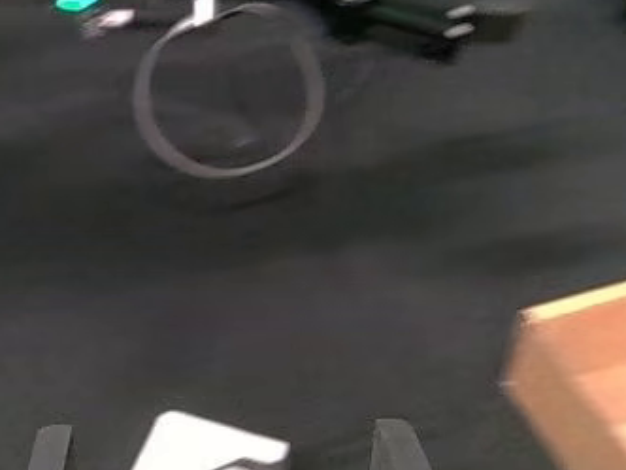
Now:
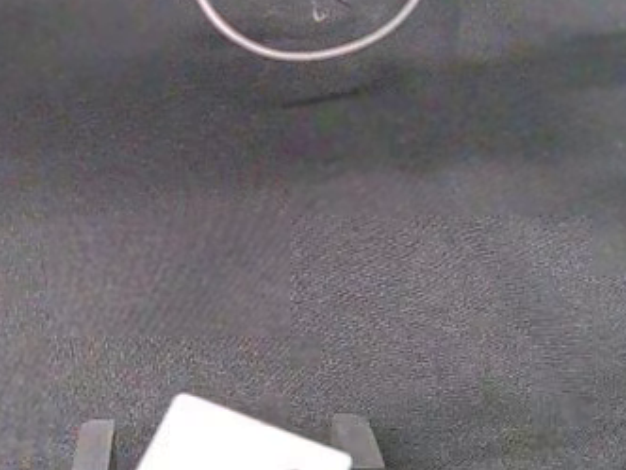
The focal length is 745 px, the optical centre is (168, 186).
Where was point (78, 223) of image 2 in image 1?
[69, 311]
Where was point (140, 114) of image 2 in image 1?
[111, 225]
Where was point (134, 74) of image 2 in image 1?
[103, 195]
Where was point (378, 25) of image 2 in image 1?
[289, 144]
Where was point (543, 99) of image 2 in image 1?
[416, 190]
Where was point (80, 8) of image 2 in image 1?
[55, 147]
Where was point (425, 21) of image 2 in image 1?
[325, 139]
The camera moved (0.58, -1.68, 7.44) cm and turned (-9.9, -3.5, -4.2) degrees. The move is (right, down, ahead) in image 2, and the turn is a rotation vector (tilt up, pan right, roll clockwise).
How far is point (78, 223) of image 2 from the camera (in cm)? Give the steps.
Same point in image 1: (69, 311)
Lens distortion: small
Corrected for the turn = (69, 311) rotated by (9.9, 3.5, 4.2) degrees = (112, 175)
Disparity in y = 175 - 223 = -48 px
Pixels from centre = 175 - 186 = -11 px
Depth = (focal length × move down - pixels from centre × move ahead) / disparity = (745 × (-1.68) - (-11) × 7.44) / (-48) = (-1251.6 - (-81.84)) / (-48) = -1169.76 / (-48) = 24.4 cm
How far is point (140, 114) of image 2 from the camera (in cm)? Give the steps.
Same point in image 1: (111, 225)
Lens distortion: small
Corrected for the turn = (111, 225) rotated by (9.9, 3.5, 4.2) degrees = (159, 93)
Disparity in y = 93 - 114 = -21 px
Pixels from centre = 93 - 186 = -93 px
Depth = (focal length × move down - pixels from centre × move ahead) / disparity = (745 × (-1.68) - (-93) × 7.44) / (-21) = (-1251.6 - (-691.92)) / (-21) = -559.68 / (-21) = 26.7 cm
